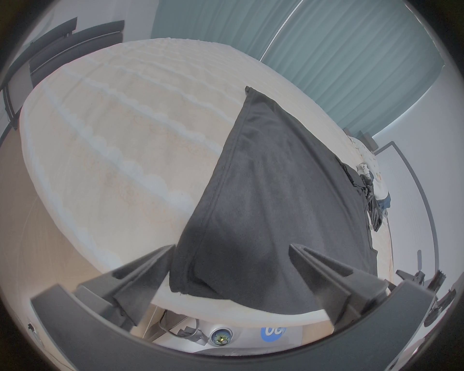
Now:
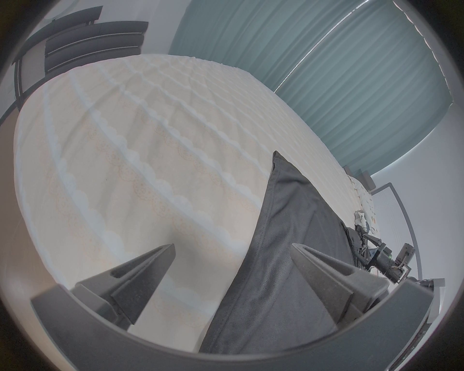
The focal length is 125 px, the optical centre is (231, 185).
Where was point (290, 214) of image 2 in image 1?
[261, 128]
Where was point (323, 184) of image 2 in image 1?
[312, 126]
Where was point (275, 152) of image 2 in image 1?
[247, 87]
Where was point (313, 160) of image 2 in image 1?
[298, 107]
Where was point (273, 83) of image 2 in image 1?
[258, 53]
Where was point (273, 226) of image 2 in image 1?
[237, 129]
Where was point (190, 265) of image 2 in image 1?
[140, 144]
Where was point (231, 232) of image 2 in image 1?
[186, 126]
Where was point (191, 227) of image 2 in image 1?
[148, 120]
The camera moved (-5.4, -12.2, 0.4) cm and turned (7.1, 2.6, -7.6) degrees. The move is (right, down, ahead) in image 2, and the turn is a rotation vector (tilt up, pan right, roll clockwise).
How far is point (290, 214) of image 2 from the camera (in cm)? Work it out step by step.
Match in image 1: (261, 128)
Lens distortion: too large to triangulate
Estimated depth ≈ 21.6 cm
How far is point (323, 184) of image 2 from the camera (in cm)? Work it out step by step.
Match in image 1: (312, 126)
Lens distortion: too large to triangulate
Estimated depth ≈ 41.1 cm
